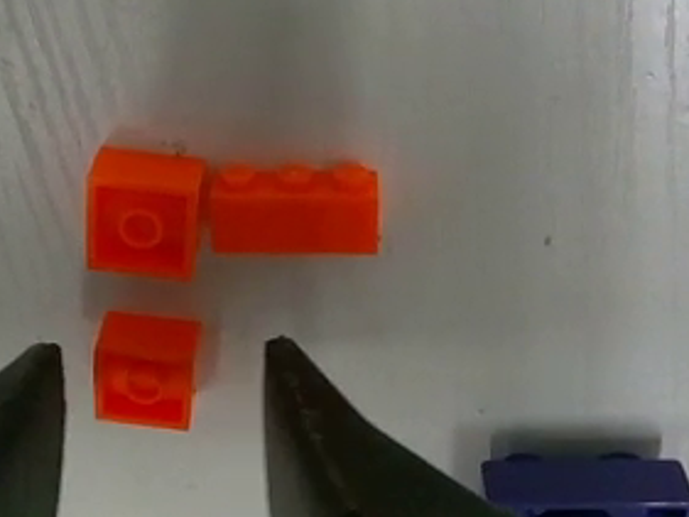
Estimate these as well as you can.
In this photo, of the surface at [315, 35] and the surface at [167, 346], the more distant one is the surface at [167, 346].
The purple-blue lego near [587, 488] appears at a camera distance of 0.161m.
The camera is separated from the surface at [253, 398] by 0.162m.
The distance from the purple-blue lego near [587, 488] to the surface at [253, 398] is 0.055m.
The depth of the surface at [158, 376] is 0.150m.
The estimated depth of the surface at [619, 118] from the camera is 0.135m.
In this image, the depth of the surface at [25, 280] is roughly 0.149m.
